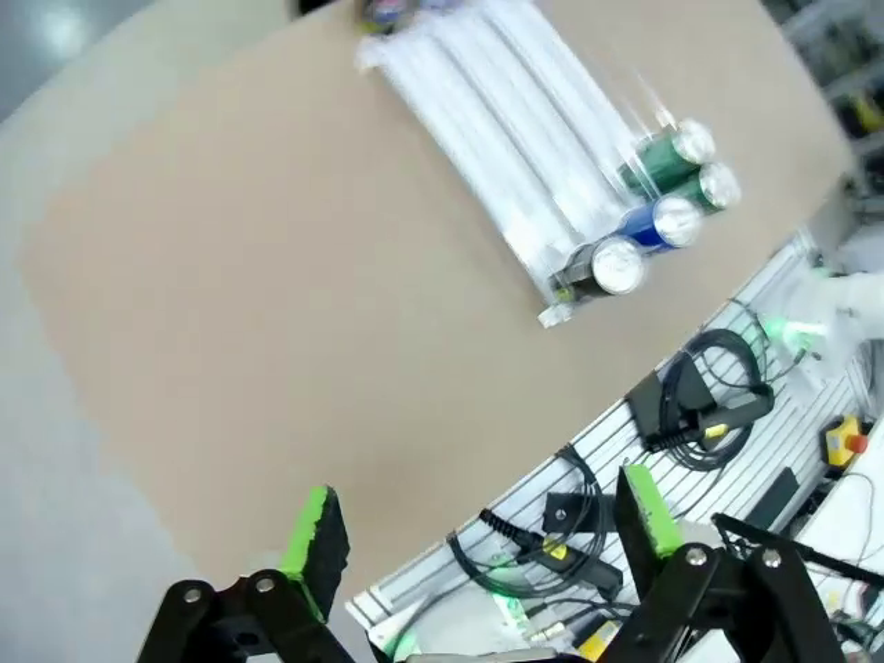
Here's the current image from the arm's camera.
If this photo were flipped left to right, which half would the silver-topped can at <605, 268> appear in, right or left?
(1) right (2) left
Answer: 2
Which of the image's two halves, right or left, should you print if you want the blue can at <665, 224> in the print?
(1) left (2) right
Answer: 2
